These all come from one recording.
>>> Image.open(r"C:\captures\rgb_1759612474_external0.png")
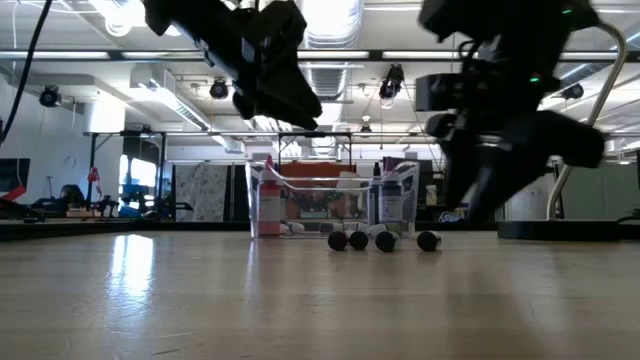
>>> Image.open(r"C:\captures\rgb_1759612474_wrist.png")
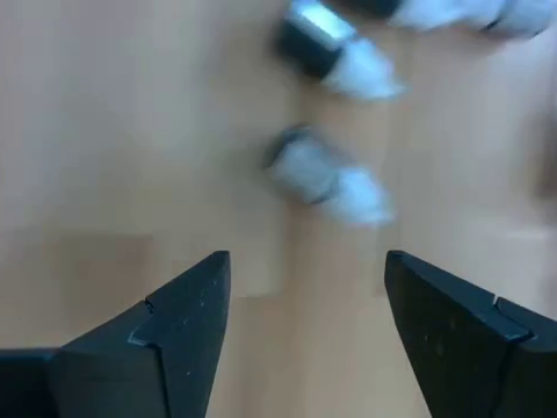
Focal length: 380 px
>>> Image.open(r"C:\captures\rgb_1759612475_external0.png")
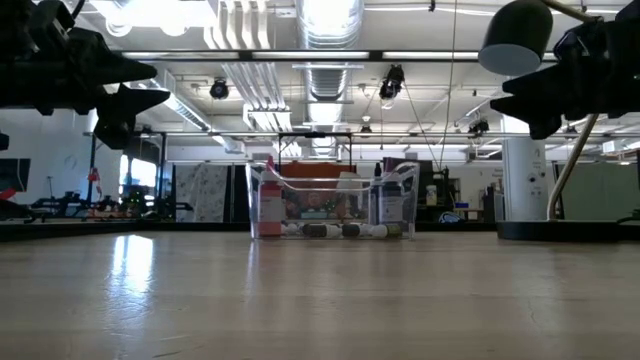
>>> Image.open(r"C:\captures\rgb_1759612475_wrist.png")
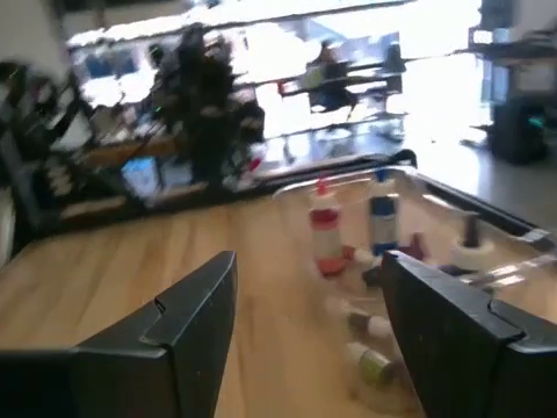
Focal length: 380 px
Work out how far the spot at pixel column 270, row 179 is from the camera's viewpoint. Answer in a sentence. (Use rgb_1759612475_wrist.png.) The distance between the lens and the spot at pixel column 270, row 179 is 32.0 in.
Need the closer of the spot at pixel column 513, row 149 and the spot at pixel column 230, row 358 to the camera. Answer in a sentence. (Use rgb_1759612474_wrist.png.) Of the spot at pixel column 230, row 358 and the spot at pixel column 513, row 149, the one nearer the lens is the spot at pixel column 230, row 358.
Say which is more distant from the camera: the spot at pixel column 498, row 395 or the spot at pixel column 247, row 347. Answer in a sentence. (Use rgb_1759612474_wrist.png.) Between the spot at pixel column 247, row 347 and the spot at pixel column 498, row 395, the one that lies farther from the camera is the spot at pixel column 247, row 347.
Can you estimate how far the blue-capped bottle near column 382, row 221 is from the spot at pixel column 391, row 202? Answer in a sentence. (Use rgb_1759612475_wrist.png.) The direct distance between the spot at pixel column 391, row 202 and the blue-capped bottle near column 382, row 221 works out to 0.9 in.
